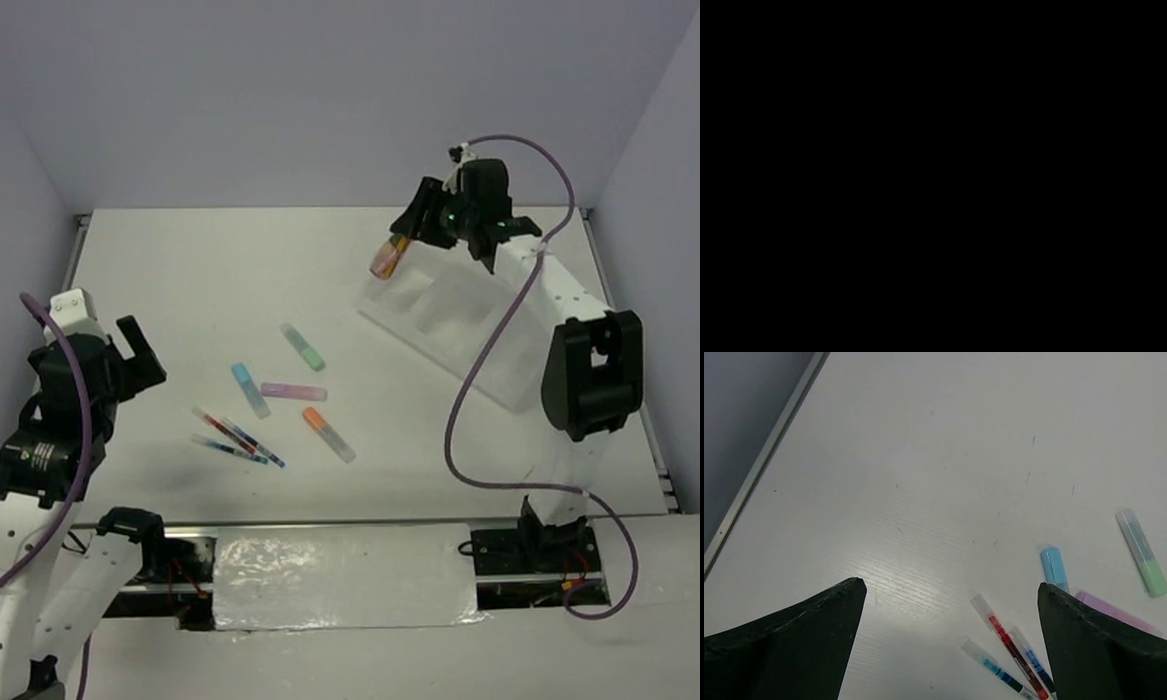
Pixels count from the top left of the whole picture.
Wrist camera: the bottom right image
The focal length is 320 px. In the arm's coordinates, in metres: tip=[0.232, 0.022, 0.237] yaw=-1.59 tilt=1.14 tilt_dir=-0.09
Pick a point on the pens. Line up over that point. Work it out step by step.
Pens: at (1015, 651)
Spot straight below the gripper: (926, 615)
Offset right in the image ~ 0.104 m
Offset up in the image ~ -0.040 m
Image right, in the arm's axes = (cos(yaw), sin(yaw)) = (cos(-1.59), sin(-1.59)) = (-0.019, -1.000)
Image up, in the arm's axes = (-sin(yaw), cos(yaw)) = (1.000, -0.019)
Move = offset right * image right + offset up * image up = 0.104 * (-0.019, -1.000) + (-0.040) * (1.000, -0.019) = (-0.042, -0.103) m
Target = tip + move = (0.232, 0.022) + (-0.042, -0.103) = (0.190, -0.081) m
Length of the move = sqrt((-0.042)**2 + (-0.103)**2) = 0.111 m
Already lined up (within 0.02 m)? 0.111 >= 0.02, so no
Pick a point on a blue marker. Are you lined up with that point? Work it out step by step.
Blue marker: at (1054, 567)
Spot straight below the gripper: (926, 615)
Offset right in the image ~ 0.152 m
Offset up in the image ~ 0.059 m
Image right, in the arm's axes = (cos(yaw), sin(yaw)) = (cos(-1.59), sin(-1.59)) = (-0.019, -1.000)
Image up, in the arm's axes = (-sin(yaw), cos(yaw)) = (1.000, -0.019)
Move = offset right * image right + offset up * image up = 0.152 * (-0.019, -1.000) + 0.059 * (1.000, -0.019) = (0.056, -0.153) m
Target = tip + move = (0.232, 0.022) + (0.056, -0.153) = (0.288, -0.131) m
Length of the move = sqrt(0.056**2 + (-0.153)**2) = 0.163 m
Lined up (within 0.02 m)? 0.163 >= 0.02, so no
